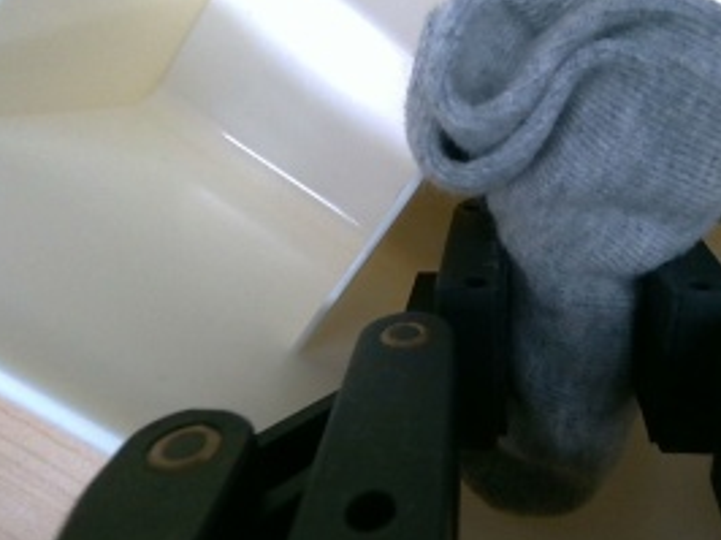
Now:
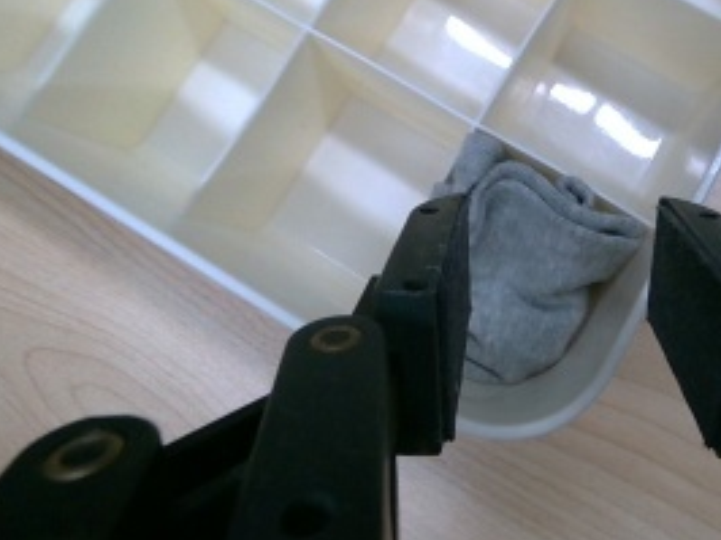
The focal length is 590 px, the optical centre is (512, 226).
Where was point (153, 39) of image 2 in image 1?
out of view
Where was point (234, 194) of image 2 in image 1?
[61, 54]
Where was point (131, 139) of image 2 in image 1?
out of view
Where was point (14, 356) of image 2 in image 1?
out of view
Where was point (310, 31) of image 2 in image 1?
out of view
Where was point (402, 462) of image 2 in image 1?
hidden
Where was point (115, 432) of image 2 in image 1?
on the gripper
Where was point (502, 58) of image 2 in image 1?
out of view
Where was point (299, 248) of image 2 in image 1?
[212, 134]
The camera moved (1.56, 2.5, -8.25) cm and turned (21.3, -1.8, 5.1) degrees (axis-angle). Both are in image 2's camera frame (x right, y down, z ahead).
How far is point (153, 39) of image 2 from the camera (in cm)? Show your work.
In image 1: out of view, so can't triangulate
Depth by eye ≈ 19.4 cm
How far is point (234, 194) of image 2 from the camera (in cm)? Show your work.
In image 1: (61, 54)
Lens distortion: small
Without the rotation = (61, 54) rotated by (-21.3, 1.8, -5.1) degrees = (97, 317)
Parallax in x = 97 - 234 = -137 px
Pixels from centre = 97 - 512 = -415 px
Depth = (focal length · move right - pixels from centre · move ahead) / parallax = (590 · 1.56 - (-415) · (-8.25)) / (-137) = (920.4 - 3423.75) / (-137) = -2503.35 / (-137) = 18.3 cm
